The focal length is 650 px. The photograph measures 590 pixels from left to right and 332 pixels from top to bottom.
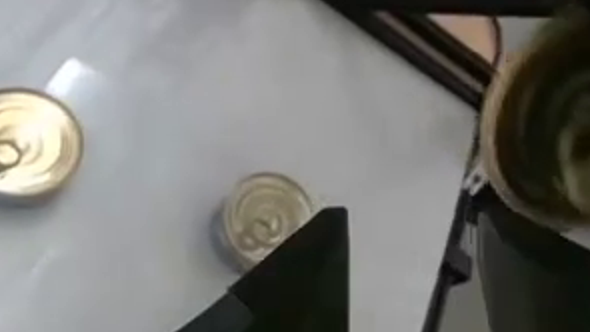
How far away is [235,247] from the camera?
0.543m

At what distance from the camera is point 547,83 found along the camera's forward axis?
0.225m

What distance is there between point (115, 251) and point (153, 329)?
0.069 m

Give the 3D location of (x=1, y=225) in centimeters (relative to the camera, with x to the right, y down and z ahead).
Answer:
(-21.9, 4.3, 50.6)

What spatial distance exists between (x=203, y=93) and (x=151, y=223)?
0.139 m

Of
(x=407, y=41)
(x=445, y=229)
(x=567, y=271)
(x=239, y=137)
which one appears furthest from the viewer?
(x=407, y=41)

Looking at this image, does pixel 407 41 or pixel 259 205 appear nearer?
pixel 259 205

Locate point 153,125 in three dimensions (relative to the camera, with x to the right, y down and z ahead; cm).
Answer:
(-12.5, -3.7, 59.1)

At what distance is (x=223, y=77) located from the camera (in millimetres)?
642

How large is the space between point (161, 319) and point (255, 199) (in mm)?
122

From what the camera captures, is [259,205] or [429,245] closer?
[259,205]

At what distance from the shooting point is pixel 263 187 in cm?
56.8

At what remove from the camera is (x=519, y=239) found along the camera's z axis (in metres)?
0.088

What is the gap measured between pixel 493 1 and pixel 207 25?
30.0 cm

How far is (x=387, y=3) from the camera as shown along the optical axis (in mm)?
718

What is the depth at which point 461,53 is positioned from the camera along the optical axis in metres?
0.809

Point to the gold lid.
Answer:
[555,145]

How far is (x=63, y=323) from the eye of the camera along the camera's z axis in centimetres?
50.1
